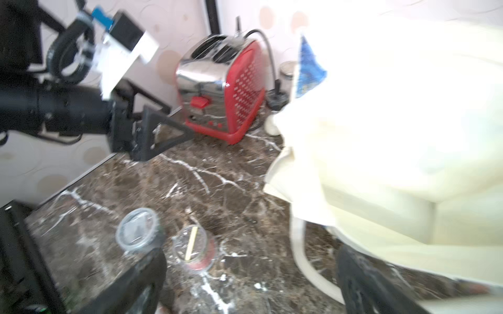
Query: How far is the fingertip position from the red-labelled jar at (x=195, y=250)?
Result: The gap is 9.2 inches.
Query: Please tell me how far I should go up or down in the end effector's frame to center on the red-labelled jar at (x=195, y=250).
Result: The gripper should go 6.7 inches down.
